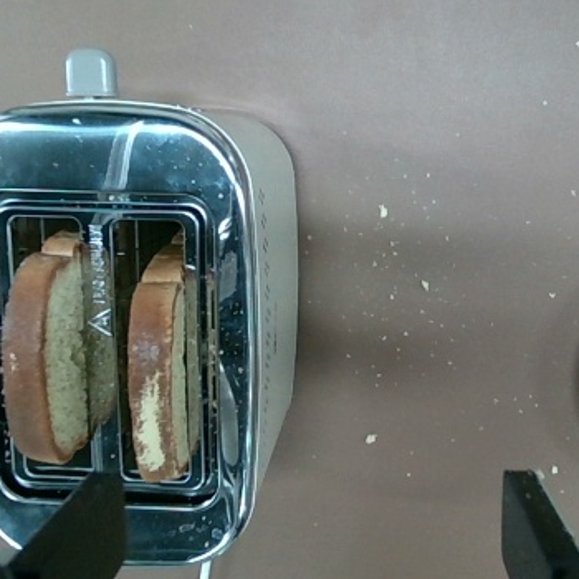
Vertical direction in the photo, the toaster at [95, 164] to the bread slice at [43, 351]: down.
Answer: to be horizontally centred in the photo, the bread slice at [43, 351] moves right.
